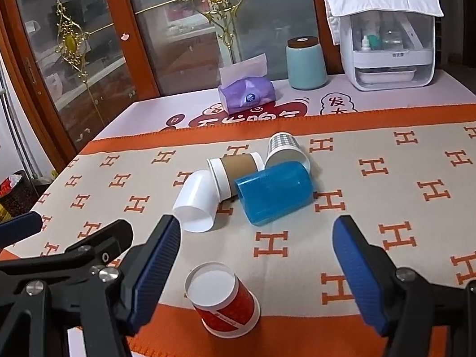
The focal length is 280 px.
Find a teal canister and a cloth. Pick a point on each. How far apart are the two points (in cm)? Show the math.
Teal canister: at (306, 63), depth: about 70.4 cm
Cloth: at (443, 187), depth: about 35.9 cm
Difference across the image: about 32.9 cm
Depth difference = 70.4 - 35.9 = 34.5 cm
Straight-line distance = sqrt(difference across the image^2 + depth difference^2) = sqrt(32.9^2 + 34.5^2) = 47.7 cm
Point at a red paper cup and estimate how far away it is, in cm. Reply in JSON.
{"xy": [229, 310], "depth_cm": 22.9}
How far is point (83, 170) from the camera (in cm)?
61.7
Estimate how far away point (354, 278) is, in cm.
9.5
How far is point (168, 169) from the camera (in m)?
0.550
